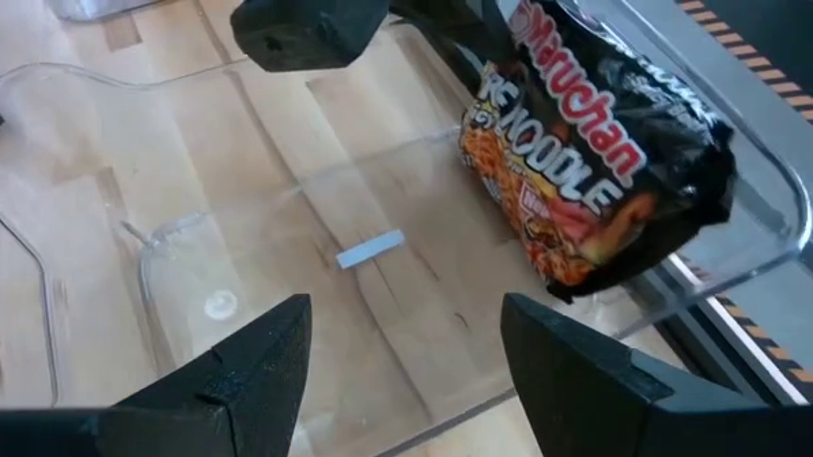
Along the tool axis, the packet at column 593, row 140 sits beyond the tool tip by 0.08 metres.
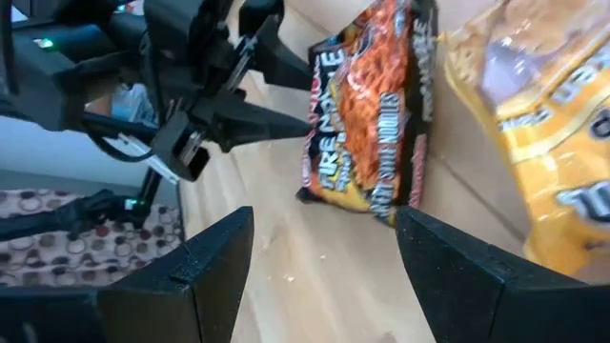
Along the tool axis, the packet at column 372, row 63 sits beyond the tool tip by 0.09 metres.
